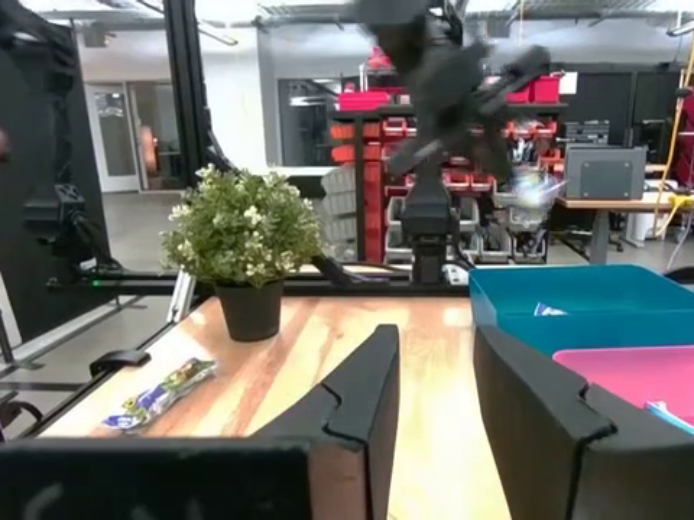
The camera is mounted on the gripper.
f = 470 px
So how far away from us is the surface at (x=219, y=26) in this picture (feet)? Format: JSON
Answer: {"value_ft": 16.2}
How do the surface at (x=690, y=319) and the surface at (x=166, y=184) compare, which is closer to the camera? Format: JSON
Answer: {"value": "surface at (x=690, y=319)"}
which is nearer, the surface at (x=448, y=237) or the surface at (x=275, y=101)
Format: JSON
Answer: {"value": "surface at (x=448, y=237)"}
Tell me how far into the scene the surface at (x=146, y=145) sits, measured from the camera. I need it in feet. Format: JSON
Answer: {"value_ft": 16.3}
